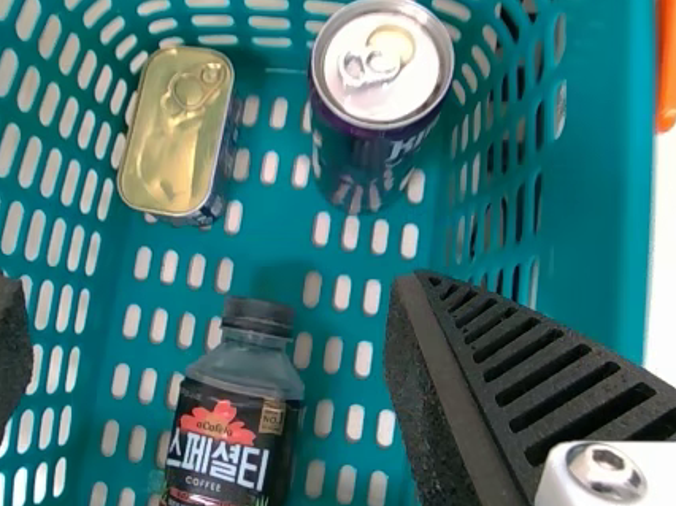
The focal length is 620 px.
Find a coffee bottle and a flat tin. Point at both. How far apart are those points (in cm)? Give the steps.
Coffee bottle: at (224, 471), depth ≈ 30.3 cm
Flat tin: at (175, 134), depth ≈ 36.0 cm
Difference in the image plane ≈ 17.7 cm
Depth difference = 36.0 - 30.3 = 5.7 cm
Total distance = √(difference in the image plane² + depth difference²) = √(17.7² + 5.7²) = 18.6 cm
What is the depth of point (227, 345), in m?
0.34
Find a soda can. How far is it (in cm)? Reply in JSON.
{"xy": [381, 75], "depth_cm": 24.2}
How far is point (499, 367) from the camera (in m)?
0.09
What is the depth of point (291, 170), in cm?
39.8
